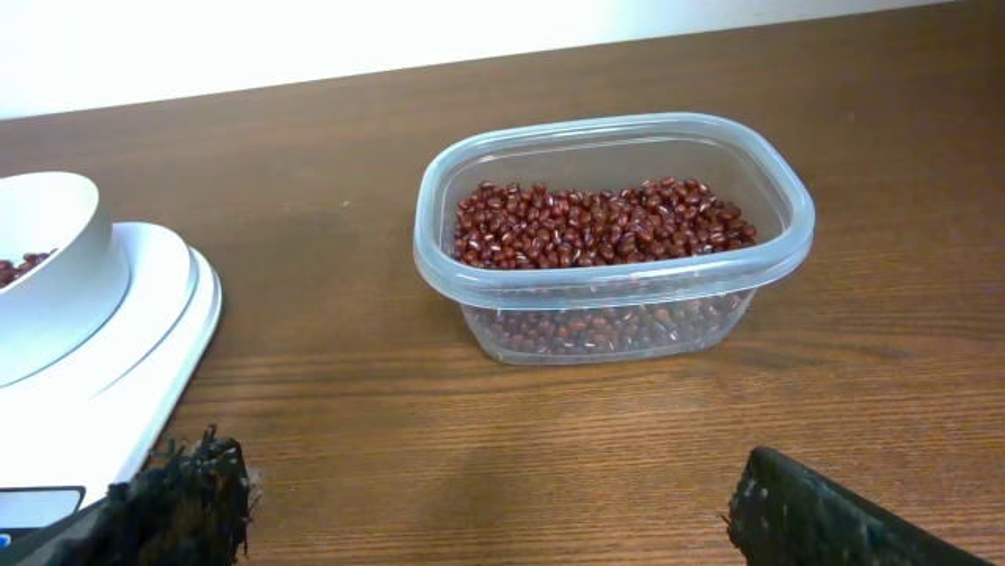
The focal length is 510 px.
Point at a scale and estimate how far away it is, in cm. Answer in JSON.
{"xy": [85, 411], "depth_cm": 22.6}
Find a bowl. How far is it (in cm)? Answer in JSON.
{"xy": [60, 301], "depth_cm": 21.5}
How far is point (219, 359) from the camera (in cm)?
27.4
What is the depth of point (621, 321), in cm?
20.7
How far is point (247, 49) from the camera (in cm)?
53.2
